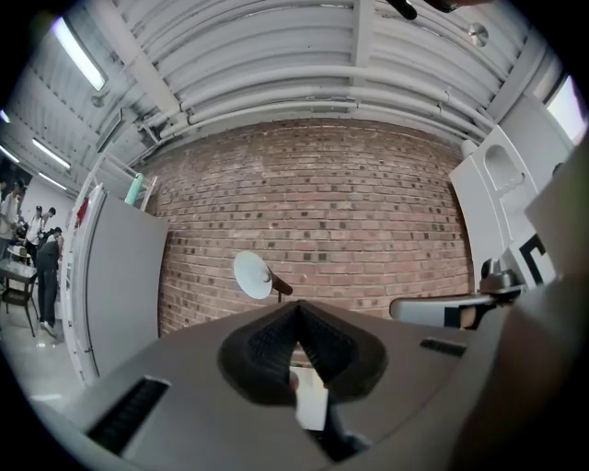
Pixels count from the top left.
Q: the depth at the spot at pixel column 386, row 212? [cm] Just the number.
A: 72.3
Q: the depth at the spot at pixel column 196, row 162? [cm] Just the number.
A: 103.9
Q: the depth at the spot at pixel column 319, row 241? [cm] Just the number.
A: 72.3
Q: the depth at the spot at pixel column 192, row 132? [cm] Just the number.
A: 122.0
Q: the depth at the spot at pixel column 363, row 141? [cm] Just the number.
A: 90.0
